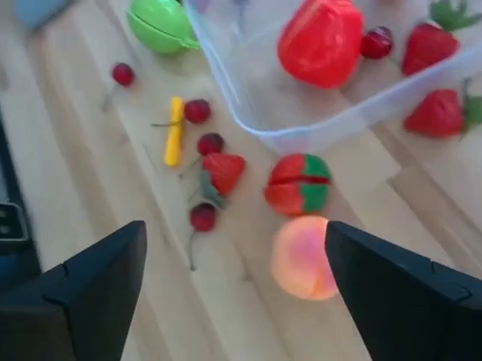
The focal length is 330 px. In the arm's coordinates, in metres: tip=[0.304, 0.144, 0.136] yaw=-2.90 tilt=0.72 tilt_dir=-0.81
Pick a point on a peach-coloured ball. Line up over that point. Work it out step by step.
Peach-coloured ball: at (305, 257)
Going straight down, the gripper lands at: (298, 247)
Gap right in the picture ≈ 0.004 m
Gap up in the picture ≈ -0.006 m
Picture right, in the arm's axes = (cos(yaw), sin(yaw)) = (cos(-2.90), sin(-2.90)) = (-0.971, -0.239)
Picture up, in the arm's axes = (-sin(yaw), cos(yaw)) = (0.239, -0.971)
Move = gap right × picture right + gap up × picture up = 0.004 × (-0.971, -0.239) + (-0.006) × (0.239, -0.971) = (-0.005, 0.005) m
New position = tip + move = (0.304, 0.144) + (-0.005, 0.005) = (0.299, 0.149) m
Distance to move = √((-0.005)² + 0.005²) = 0.007 m
Lined up already (within 0.02 m)? 0.007 < 0.02, so yes
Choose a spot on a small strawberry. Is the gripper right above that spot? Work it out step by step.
Small strawberry: at (223, 170)
Going straight down, the gripper lands at: (298, 247)
Gap right in the picture ≈ -0.055 m
Gap up in the picture ≈ 0.058 m
Picture right, in the arm's axes = (cos(yaw), sin(yaw)) = (cos(-2.90), sin(-2.90)) = (-0.971, -0.239)
Picture up, in the arm's axes = (-sin(yaw), cos(yaw)) = (0.239, -0.971)
Move = gap right × picture right + gap up × picture up = -0.055 × (-0.971, -0.239) + 0.058 × (0.239, -0.971) = (0.067, -0.043) m
New position = tip + move = (0.304, 0.144) + (0.067, -0.043) = (0.371, 0.101) m
Distance to move = √(0.067² + (-0.043)²) = 0.080 m
Lined up (within 0.02 m)? 0.080 ≥ 0.02, so no
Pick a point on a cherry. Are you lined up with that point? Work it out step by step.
Cherry: at (203, 218)
Going straight down, the gripper lands at: (298, 247)
Gap right in the picture ≈ -0.075 m
Gap up in the picture ≈ 0.025 m
Picture right, in the arm's axes = (cos(yaw), sin(yaw)) = (cos(-2.90), sin(-2.90)) = (-0.971, -0.239)
Picture up, in the arm's axes = (-sin(yaw), cos(yaw)) = (0.239, -0.971)
Move = gap right × picture right + gap up × picture up = -0.075 × (-0.971, -0.239) + 0.025 × (0.239, -0.971) = (0.079, -0.006) m
New position = tip + move = (0.304, 0.144) + (0.079, -0.006) = (0.383, 0.138) m
Distance to move = √(0.079² + (-0.006)²) = 0.079 m
Lined up (within 0.02 m)? 0.079 ≥ 0.02, so no
